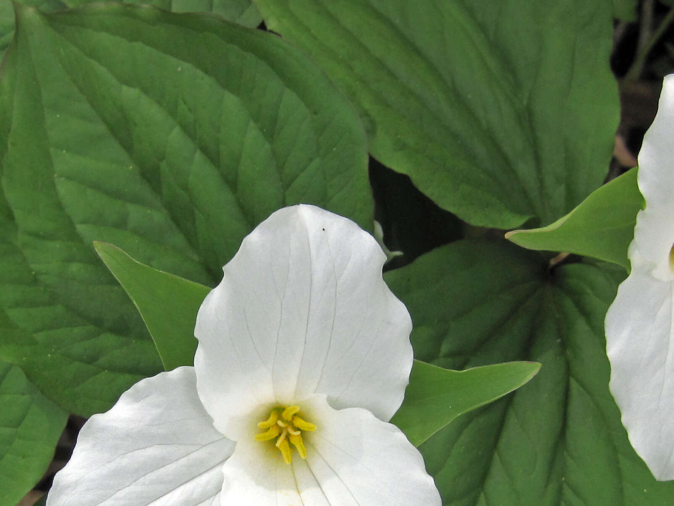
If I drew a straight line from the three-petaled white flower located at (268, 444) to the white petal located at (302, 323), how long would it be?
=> 0.038 meters
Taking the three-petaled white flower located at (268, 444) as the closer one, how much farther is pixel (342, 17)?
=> 0.058 meters
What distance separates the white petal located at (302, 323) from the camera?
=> 0.241 meters
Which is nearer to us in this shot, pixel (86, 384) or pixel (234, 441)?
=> Pixel (234, 441)
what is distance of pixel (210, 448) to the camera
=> 0.262 meters
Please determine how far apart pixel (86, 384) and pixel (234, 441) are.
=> 0.065 meters
